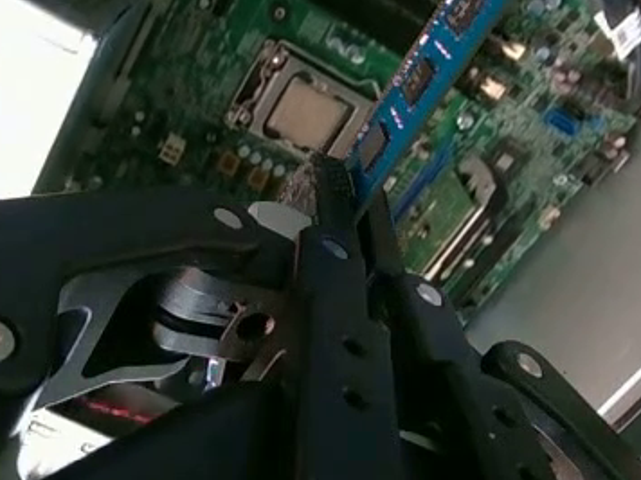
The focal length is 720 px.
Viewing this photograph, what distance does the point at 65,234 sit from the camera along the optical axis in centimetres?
9.4

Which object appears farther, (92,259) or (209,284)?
(209,284)

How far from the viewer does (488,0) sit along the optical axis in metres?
0.148

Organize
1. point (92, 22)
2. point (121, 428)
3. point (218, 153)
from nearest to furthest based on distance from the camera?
1. point (92, 22)
2. point (121, 428)
3. point (218, 153)

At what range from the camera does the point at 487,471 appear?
8.4 cm

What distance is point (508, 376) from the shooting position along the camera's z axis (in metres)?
0.117

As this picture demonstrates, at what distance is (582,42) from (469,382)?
31.4 centimetres

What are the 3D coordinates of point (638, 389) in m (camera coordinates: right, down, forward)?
(0.125, 0.059, 0.284)

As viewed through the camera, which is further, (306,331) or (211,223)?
(211,223)

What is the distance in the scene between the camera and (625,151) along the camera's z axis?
0.387 metres

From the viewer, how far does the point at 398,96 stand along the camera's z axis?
0.165 metres

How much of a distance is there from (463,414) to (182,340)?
0.044m

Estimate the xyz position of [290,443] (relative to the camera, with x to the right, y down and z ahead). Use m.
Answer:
(-0.003, 0.022, 0.078)

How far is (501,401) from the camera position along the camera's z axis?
10.0 centimetres

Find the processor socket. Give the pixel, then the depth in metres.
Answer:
(305, 105), 0.374 metres

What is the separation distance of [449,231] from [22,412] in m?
0.285

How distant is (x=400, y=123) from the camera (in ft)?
0.520

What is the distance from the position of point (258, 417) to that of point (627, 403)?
0.243 metres
